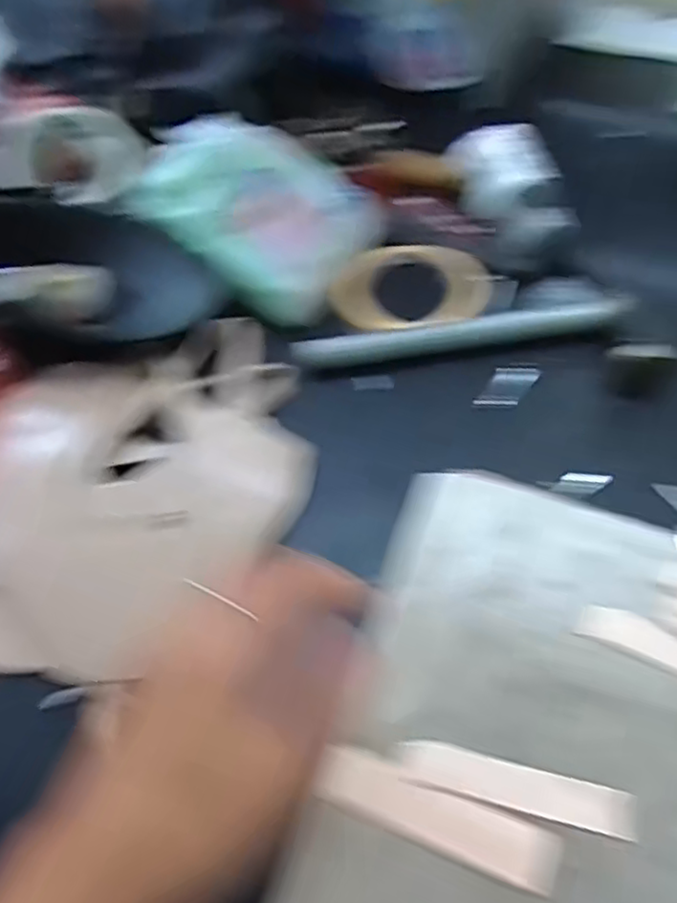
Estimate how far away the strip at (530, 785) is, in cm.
28.9
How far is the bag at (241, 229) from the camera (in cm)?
48.4
